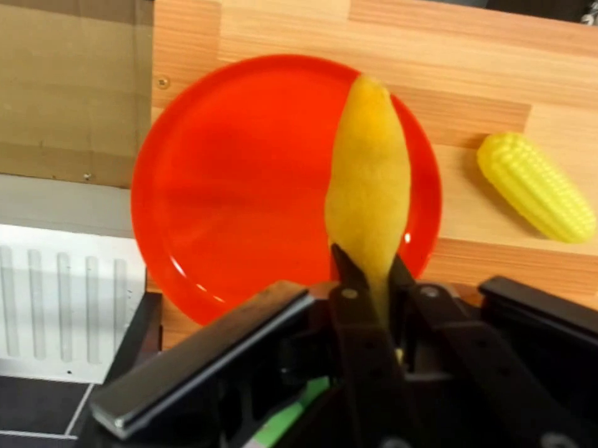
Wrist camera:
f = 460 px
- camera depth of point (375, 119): 15.2 cm
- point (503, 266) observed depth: 31.6 cm
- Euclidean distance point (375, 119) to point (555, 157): 19.5 cm
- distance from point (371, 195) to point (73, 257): 23.7 cm
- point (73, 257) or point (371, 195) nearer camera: Point (371, 195)
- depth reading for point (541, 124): 28.4 cm
